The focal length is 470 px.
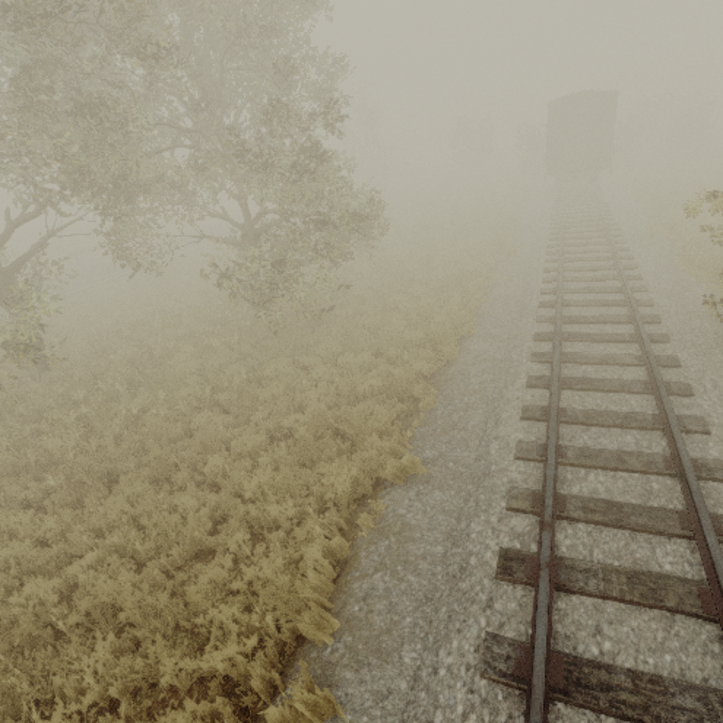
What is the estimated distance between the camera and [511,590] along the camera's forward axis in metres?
4.68

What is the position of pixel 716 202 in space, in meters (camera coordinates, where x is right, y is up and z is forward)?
(5.74, 2.56, 7.63)

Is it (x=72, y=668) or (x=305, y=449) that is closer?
(x=72, y=668)

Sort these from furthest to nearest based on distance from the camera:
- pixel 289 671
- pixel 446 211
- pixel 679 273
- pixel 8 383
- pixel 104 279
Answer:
1. pixel 446 211
2. pixel 104 279
3. pixel 679 273
4. pixel 8 383
5. pixel 289 671

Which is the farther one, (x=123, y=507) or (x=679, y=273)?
(x=679, y=273)

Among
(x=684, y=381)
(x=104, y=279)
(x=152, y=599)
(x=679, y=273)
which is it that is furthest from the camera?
(x=104, y=279)

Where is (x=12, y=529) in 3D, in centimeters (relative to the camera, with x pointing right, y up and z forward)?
(-565, -274, 751)

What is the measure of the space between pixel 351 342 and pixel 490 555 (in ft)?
23.8

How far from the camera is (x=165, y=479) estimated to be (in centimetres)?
845

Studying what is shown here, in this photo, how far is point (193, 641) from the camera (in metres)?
5.42

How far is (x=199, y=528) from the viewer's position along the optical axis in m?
6.60

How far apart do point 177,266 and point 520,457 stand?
22.8 meters

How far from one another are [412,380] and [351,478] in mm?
3085

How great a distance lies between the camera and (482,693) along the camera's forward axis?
3839mm

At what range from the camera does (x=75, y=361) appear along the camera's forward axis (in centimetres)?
1384

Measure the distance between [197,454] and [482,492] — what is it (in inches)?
216

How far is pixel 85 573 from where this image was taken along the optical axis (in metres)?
6.55

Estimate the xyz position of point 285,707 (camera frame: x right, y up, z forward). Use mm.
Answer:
(-659, -3010, 3955)

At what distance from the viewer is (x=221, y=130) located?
44.3 ft

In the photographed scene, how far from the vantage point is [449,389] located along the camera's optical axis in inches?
354

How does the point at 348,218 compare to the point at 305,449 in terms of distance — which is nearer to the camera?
the point at 305,449
